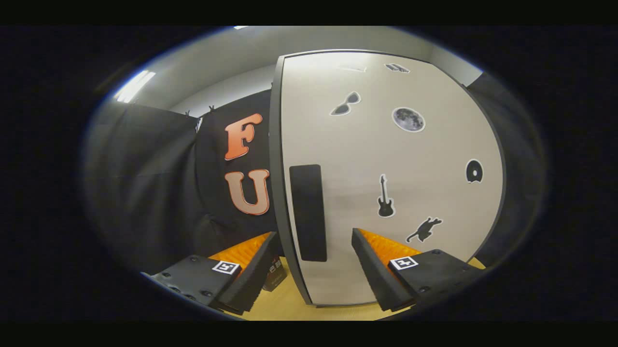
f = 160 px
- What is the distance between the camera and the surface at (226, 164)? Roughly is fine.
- 41 inches.
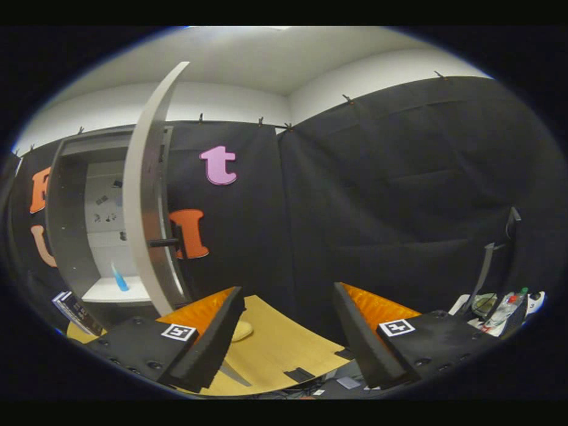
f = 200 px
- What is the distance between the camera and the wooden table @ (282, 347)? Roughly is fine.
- 21 inches.
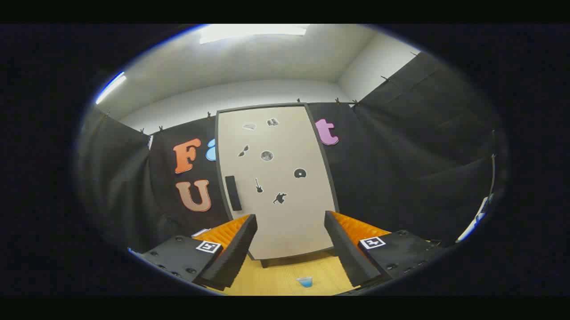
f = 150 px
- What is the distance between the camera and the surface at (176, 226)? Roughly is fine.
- 35 inches.
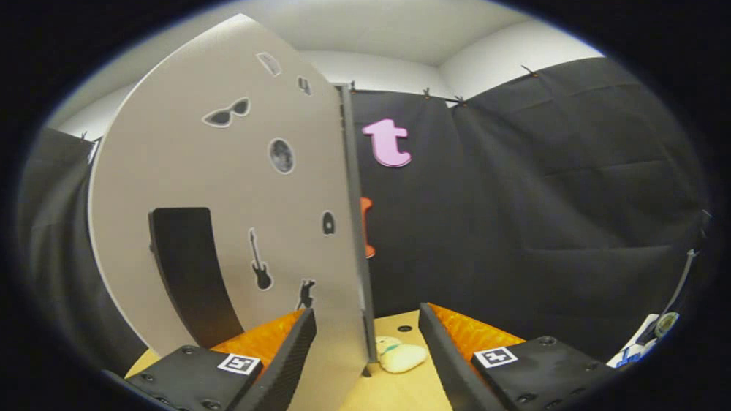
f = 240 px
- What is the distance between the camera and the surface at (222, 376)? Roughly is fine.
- 2 inches.
